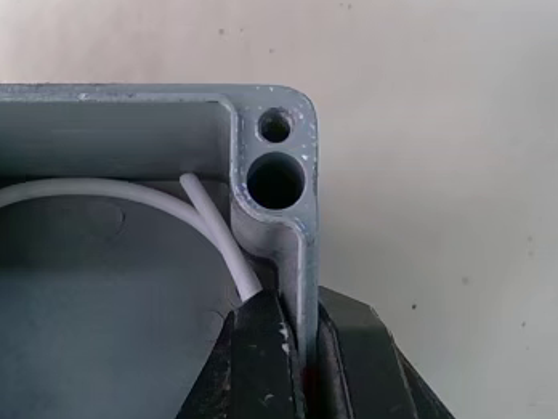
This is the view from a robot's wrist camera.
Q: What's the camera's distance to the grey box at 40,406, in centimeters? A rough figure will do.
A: 10cm
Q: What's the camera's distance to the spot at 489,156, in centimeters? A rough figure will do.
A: 13cm
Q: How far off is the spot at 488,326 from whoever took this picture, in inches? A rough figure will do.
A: 5in
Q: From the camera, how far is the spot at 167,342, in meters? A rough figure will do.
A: 0.11m
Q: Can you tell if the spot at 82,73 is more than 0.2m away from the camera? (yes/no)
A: no
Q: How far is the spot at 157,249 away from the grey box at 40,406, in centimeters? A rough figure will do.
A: 3cm
